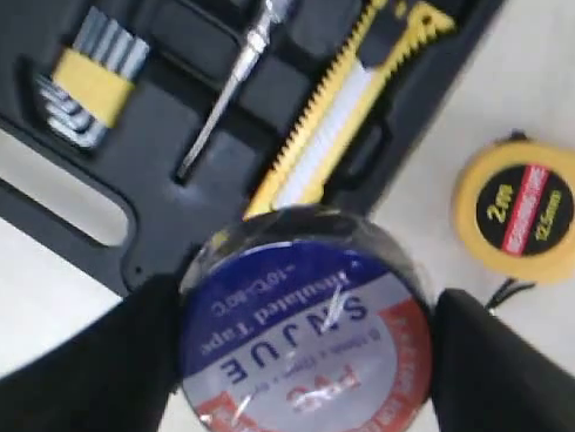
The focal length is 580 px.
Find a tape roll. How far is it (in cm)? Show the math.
Pixel: (308, 335)
Edges: (182, 338), (430, 338)
Size in pixels = 430 − 182 = 248 px
True size ≈ 4.8 cm
Distance = focal length × true size ÷ size in pixels = 580 × 4.8 ÷ 248 = 11.2 cm
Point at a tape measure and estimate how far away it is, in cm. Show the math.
Pixel: (526, 196)
Edges: (501, 272), (545, 145)
Size in pixels = √((545 − 501)² + (272 − 145)²) = 134 px
True size ≈ 5.8 cm
Distance = focal length × true size ÷ size in pixels = 580 × 5.8 ÷ 134 = 25.1 cm
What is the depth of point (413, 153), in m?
0.274
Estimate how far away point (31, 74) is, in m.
0.269
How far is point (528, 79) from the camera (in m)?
0.261
